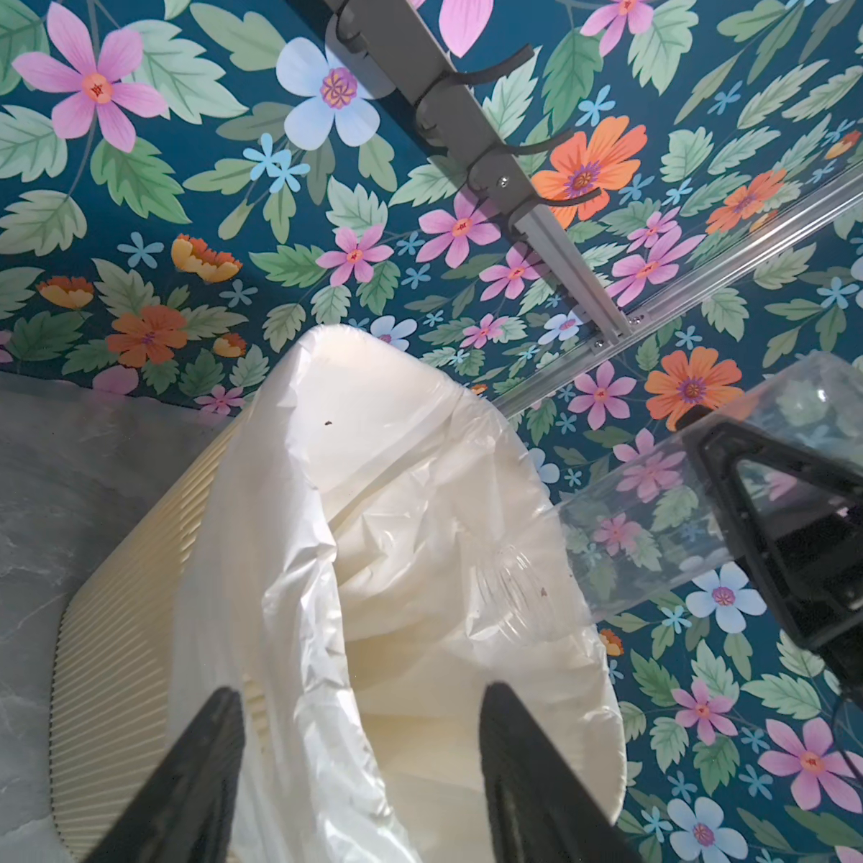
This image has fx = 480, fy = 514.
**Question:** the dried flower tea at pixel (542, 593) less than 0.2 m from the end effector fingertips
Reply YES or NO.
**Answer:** NO

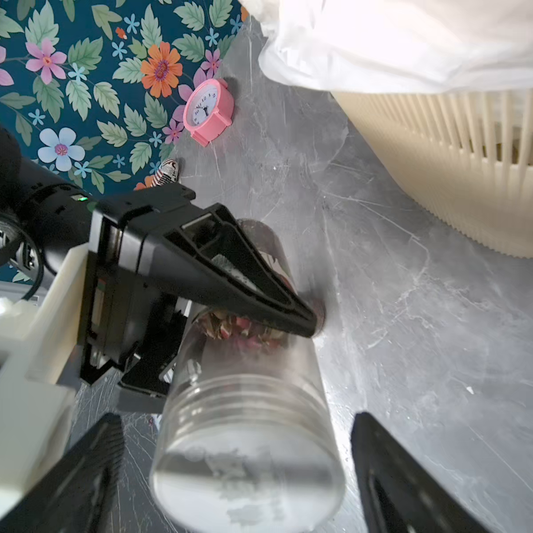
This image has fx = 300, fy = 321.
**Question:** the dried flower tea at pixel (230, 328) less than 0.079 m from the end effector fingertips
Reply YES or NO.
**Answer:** YES

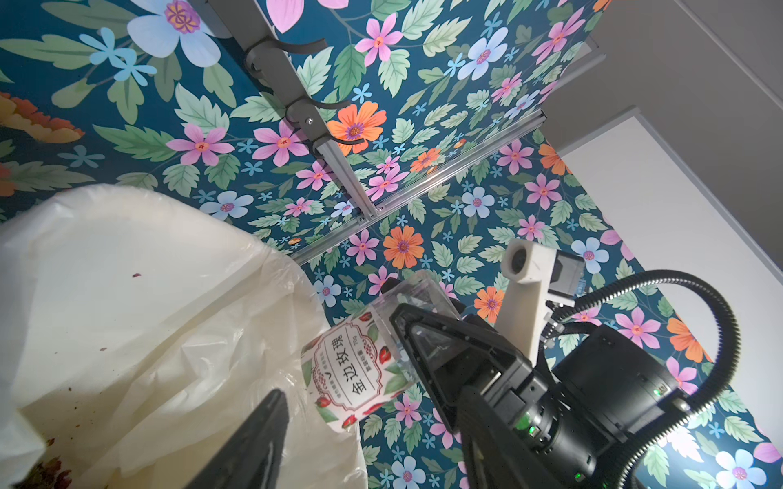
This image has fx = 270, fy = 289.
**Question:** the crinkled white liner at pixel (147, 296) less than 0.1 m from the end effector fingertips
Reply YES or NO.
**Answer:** NO

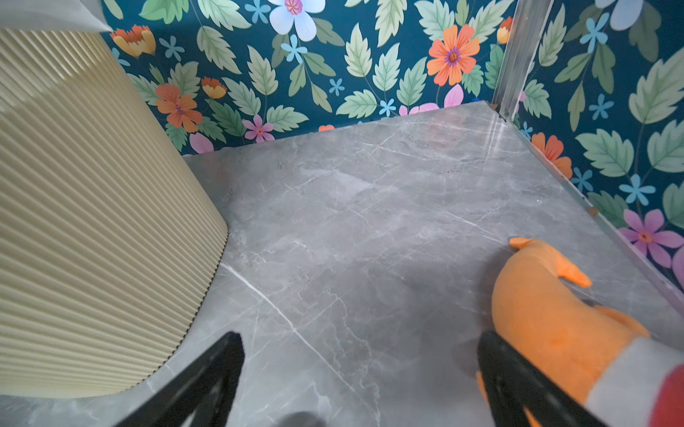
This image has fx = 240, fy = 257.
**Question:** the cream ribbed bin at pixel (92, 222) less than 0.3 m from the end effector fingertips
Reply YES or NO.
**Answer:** YES

